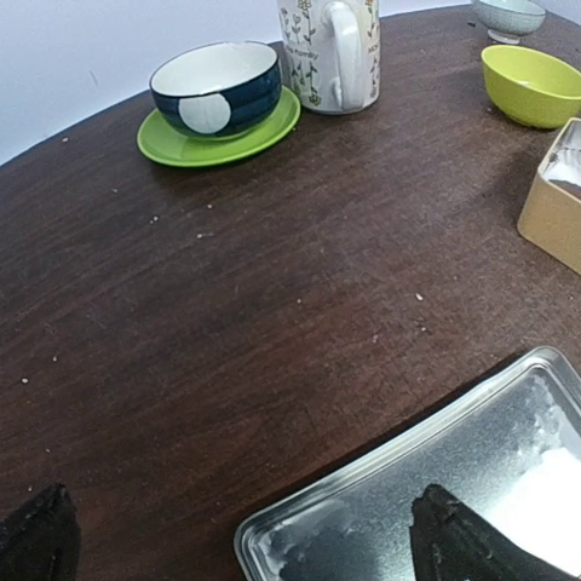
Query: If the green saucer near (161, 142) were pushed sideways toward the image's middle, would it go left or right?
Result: Right
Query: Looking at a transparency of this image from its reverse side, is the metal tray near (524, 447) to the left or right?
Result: Left
